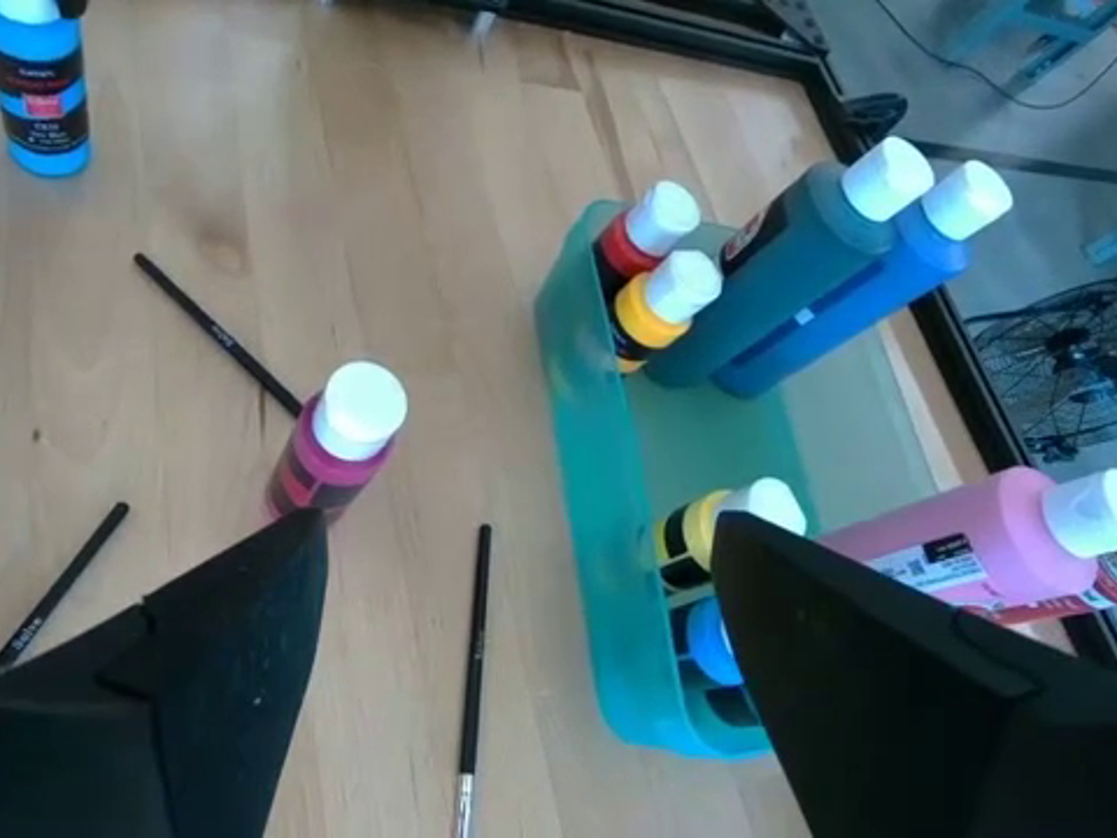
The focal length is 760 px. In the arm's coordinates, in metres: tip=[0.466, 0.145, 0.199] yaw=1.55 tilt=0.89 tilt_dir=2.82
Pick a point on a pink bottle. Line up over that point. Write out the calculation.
Pink bottle: at (990, 545)
Going straight down, the gripper lands at: (294, 705)
Error right in the image ~ 0.235 m
Error up in the image ~ 0.052 m
Image right, in the arm's axes = (cos(yaw), sin(yaw)) = (cos(1.55), sin(1.55)) = (0.021, 1.000)
Image up, in the arm's axes = (-sin(yaw), cos(yaw)) = (-1.000, 0.021)
Move = error right * image right + error up * image up = 0.235 * (0.021, 1.000) + 0.052 * (-1.000, 0.021) = (-0.047, 0.236) m
Target = tip + move = (0.466, 0.145) + (-0.047, 0.236) = (0.419, 0.381) m
Length of the move = sqrt((-0.047)**2 + 0.236**2) = 0.241 m
Lined up already (within 0.02 m)? 0.241 >= 0.02, so no
